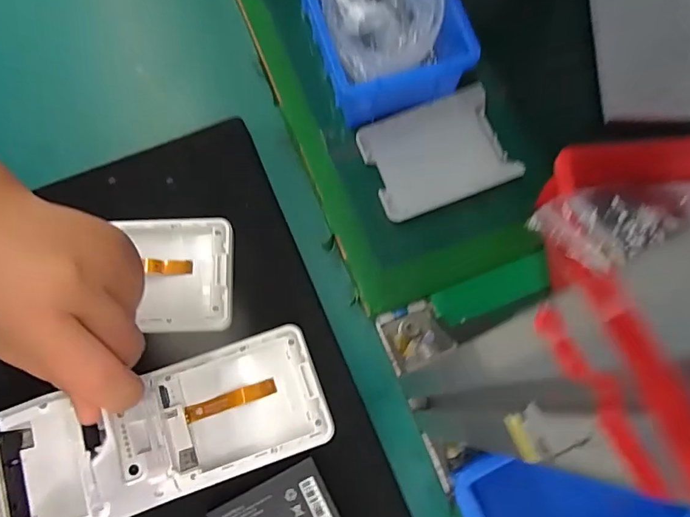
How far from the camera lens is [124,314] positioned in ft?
0.717

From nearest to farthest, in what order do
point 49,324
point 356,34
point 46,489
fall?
point 49,324 → point 46,489 → point 356,34

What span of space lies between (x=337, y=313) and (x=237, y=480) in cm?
12.8

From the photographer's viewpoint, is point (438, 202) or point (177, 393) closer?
point (177, 393)

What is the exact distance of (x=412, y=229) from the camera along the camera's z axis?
341 mm

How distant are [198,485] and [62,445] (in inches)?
3.41

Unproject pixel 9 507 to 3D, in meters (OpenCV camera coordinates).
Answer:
(-0.187, 0.139, 0.251)

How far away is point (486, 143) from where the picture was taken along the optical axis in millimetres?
356

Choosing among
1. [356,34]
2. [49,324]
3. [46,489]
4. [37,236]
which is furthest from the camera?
[356,34]

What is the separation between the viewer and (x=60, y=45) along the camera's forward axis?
102.7 centimetres

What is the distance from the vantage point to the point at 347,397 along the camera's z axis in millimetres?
321

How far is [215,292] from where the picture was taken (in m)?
0.316

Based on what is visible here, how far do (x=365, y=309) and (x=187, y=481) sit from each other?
15.8cm

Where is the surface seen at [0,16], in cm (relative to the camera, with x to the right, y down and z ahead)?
(-75.2, -52.7, 104.9)

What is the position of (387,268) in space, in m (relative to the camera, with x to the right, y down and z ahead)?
(0.030, 0.008, 0.337)

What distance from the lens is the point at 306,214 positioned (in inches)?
14.30

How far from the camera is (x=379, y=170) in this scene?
0.353m

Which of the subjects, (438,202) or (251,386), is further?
(438,202)

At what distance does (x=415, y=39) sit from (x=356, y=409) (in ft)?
0.808

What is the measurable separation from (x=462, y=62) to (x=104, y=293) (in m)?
0.259

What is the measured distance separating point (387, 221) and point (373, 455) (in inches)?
6.22

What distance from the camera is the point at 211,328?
31.7 centimetres
